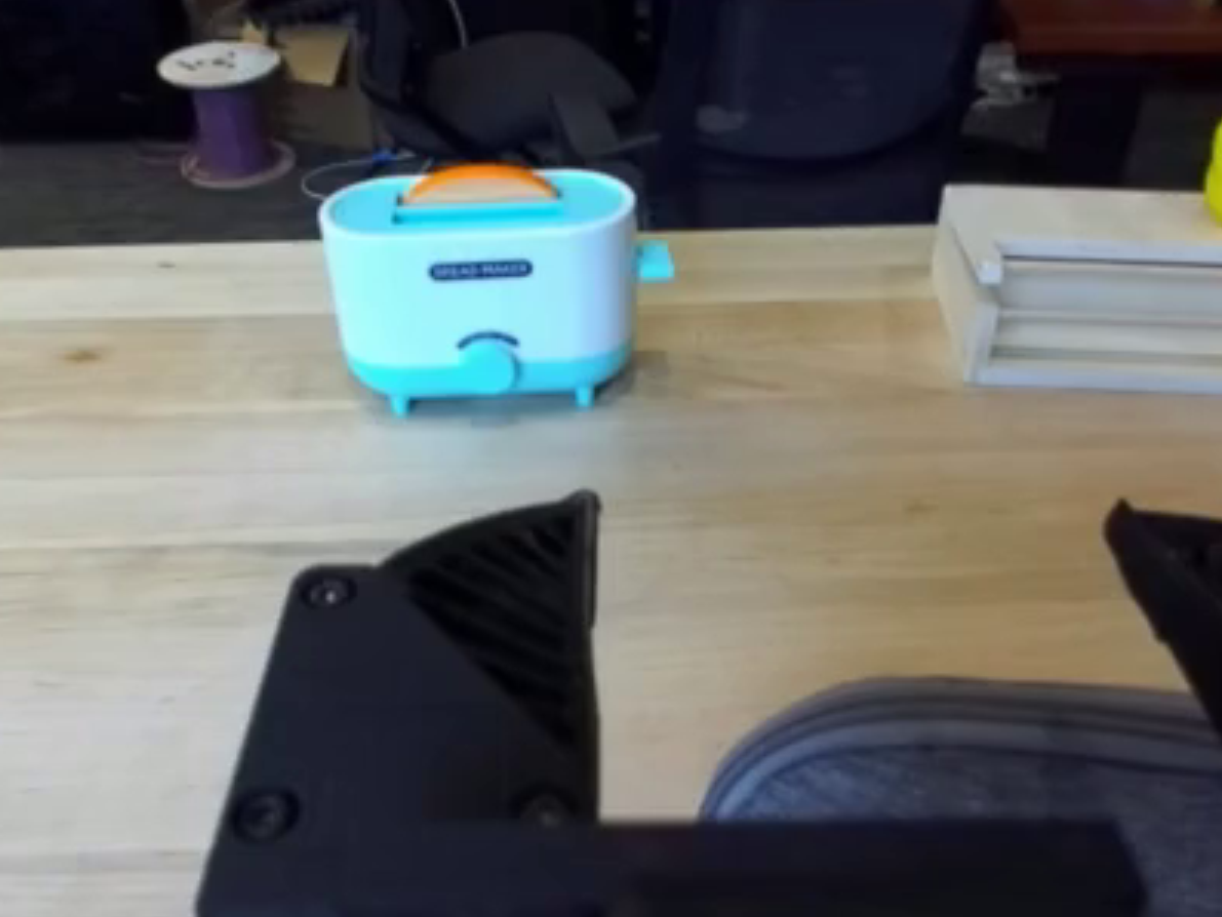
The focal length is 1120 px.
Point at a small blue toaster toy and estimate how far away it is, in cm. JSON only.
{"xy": [484, 256], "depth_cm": 46.5}
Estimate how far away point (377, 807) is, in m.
0.10
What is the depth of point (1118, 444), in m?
0.49
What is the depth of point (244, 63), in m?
2.92
